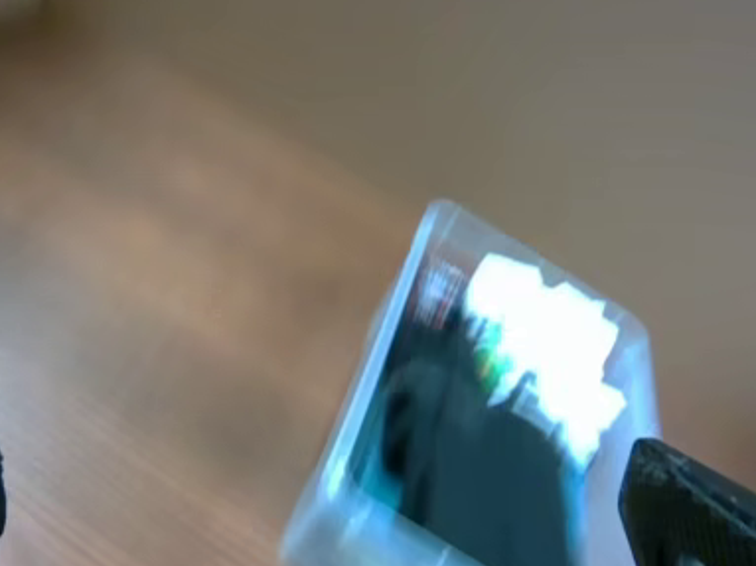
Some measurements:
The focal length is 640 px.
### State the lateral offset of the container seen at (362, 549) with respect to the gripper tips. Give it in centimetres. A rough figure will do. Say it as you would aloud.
right: three centimetres

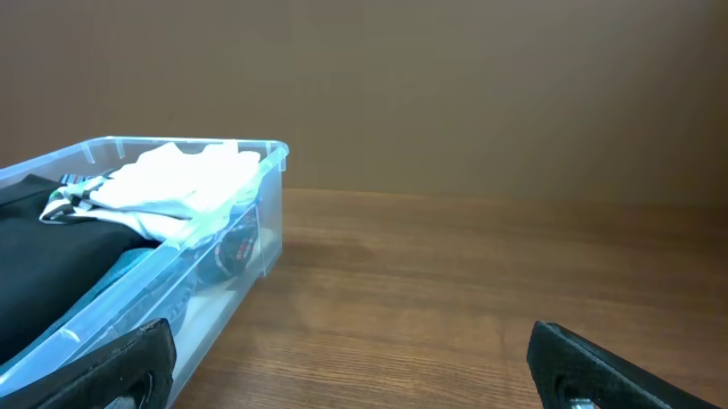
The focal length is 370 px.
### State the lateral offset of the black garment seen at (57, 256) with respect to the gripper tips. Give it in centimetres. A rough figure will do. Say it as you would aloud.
left: twenty-two centimetres

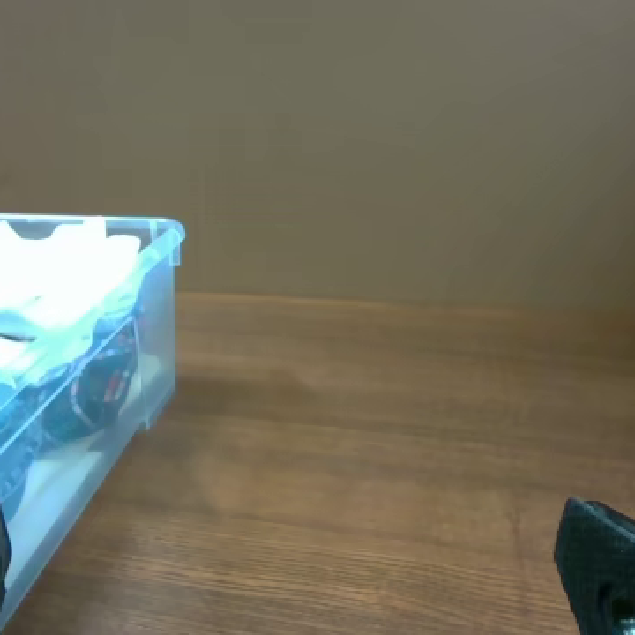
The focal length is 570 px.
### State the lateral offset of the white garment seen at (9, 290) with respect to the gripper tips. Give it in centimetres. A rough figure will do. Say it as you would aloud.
left: sixteen centimetres

